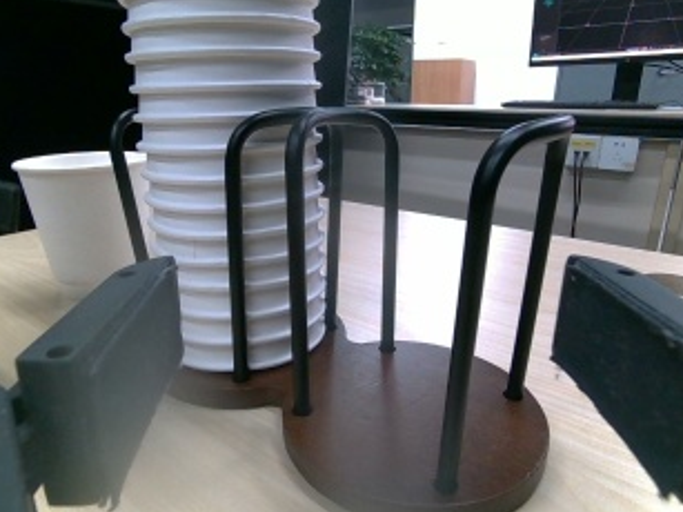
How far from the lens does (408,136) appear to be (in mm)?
1628

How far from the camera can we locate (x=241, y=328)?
209 mm

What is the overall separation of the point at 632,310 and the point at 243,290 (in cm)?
16.1

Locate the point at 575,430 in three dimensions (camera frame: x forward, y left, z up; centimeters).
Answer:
(20.7, -9.8, -7.4)

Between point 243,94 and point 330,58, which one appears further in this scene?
point 330,58

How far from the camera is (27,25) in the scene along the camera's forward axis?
3.533 ft

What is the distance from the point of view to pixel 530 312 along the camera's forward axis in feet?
0.629

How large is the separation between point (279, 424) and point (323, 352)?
4.5cm

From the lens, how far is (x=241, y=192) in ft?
0.624

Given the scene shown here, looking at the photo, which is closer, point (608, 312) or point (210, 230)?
point (608, 312)

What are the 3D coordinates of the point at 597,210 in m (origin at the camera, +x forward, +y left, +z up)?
(1.351, -0.705, 0.126)

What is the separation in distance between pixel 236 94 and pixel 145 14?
4.6 centimetres

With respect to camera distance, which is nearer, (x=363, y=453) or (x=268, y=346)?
(x=363, y=453)

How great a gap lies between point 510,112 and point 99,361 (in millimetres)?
1140

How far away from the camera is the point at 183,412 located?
214 mm

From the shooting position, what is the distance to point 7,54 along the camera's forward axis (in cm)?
105.8

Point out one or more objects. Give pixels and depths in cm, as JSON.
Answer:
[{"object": "single cup", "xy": [83, 212], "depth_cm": 30.5}, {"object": "monitor", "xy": [652, 23], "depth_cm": 145.4}]

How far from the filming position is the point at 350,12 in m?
1.276
